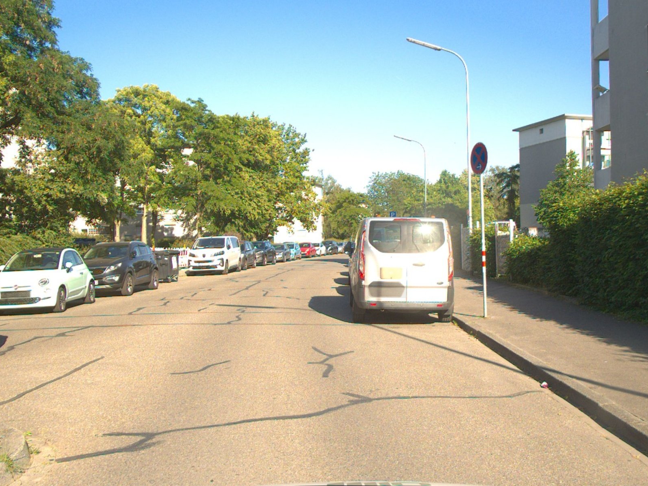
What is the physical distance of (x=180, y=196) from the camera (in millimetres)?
55456

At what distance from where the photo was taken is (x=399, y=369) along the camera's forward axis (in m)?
7.99

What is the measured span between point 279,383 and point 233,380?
0.54 m

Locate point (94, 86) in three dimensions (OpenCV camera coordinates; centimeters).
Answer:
(-1007, -658, 2905)

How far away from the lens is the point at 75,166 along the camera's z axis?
80.0 feet

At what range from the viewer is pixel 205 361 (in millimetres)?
8586

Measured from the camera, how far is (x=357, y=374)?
7.69m

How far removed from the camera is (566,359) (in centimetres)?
790

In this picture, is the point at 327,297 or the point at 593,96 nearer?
the point at 327,297

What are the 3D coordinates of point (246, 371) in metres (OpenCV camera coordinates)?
(-0.93, 1.47, 7.85)

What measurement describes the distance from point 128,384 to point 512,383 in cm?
420

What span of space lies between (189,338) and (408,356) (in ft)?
12.1

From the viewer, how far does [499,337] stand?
9.77 metres

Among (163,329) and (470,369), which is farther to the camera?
(163,329)

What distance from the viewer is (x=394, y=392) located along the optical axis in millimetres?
6799

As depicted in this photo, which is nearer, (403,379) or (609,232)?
(403,379)

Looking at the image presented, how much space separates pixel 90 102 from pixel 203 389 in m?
25.6

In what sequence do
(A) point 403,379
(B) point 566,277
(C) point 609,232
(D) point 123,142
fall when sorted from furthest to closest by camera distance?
(D) point 123,142
(B) point 566,277
(C) point 609,232
(A) point 403,379

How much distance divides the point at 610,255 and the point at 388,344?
17.4 ft

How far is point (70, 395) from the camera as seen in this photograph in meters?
6.70

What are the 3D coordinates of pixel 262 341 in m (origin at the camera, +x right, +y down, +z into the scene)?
(-0.95, 1.45, 10.15)

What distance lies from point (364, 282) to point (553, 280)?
6306 mm

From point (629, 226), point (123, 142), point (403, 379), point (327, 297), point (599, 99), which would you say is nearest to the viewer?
point (403, 379)
